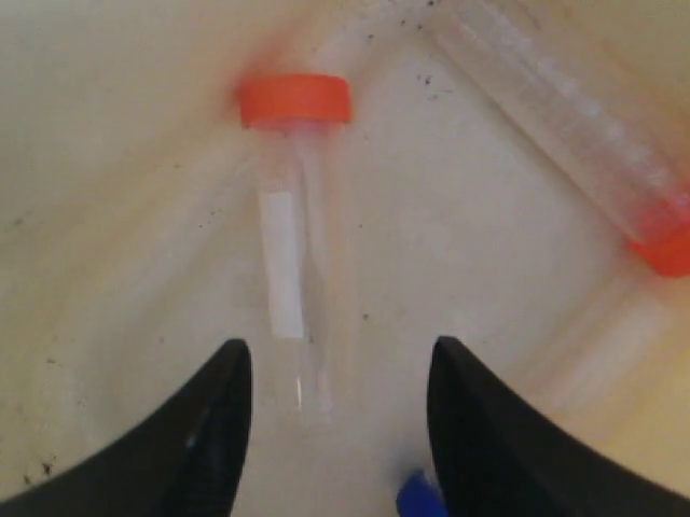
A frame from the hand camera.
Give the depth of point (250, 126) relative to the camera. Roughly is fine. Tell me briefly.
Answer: Around 18cm.
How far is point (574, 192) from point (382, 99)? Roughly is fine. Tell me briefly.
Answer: Looks like 7cm.
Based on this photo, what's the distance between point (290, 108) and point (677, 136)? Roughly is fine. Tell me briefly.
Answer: About 12cm.
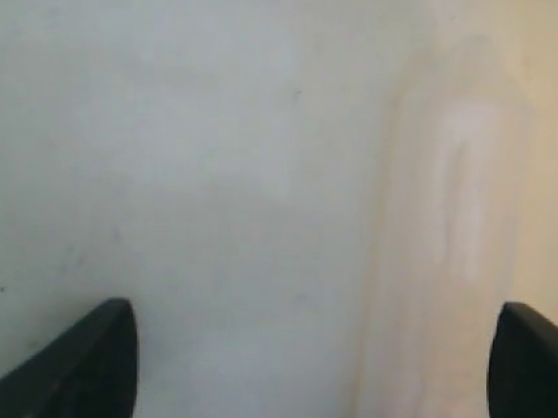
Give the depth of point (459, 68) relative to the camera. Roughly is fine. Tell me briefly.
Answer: Around 14cm.
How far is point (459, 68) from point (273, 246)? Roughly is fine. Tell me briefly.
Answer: Looks like 6cm.
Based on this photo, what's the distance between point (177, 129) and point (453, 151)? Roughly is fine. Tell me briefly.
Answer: About 6cm.
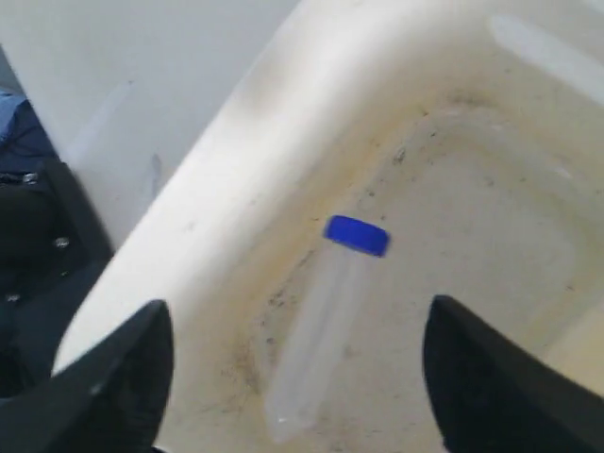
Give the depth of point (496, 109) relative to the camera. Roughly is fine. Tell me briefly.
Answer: Around 26cm.
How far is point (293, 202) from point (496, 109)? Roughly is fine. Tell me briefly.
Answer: Looks like 12cm.
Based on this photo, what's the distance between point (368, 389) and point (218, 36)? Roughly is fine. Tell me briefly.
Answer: About 28cm.
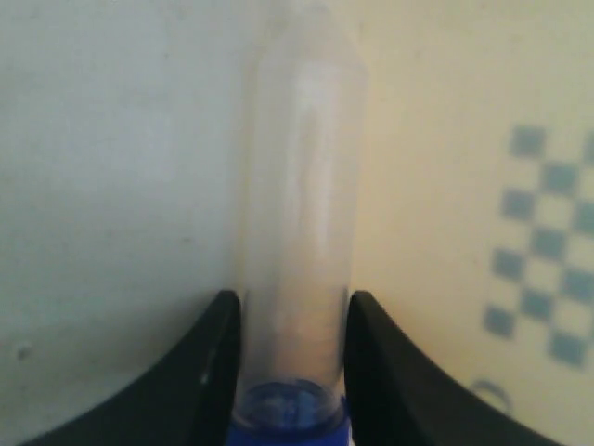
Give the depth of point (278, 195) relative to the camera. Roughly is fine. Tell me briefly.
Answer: Around 11cm.
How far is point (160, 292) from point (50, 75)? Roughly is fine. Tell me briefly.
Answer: Looks like 5cm.
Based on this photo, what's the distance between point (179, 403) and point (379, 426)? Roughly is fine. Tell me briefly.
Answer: About 3cm.
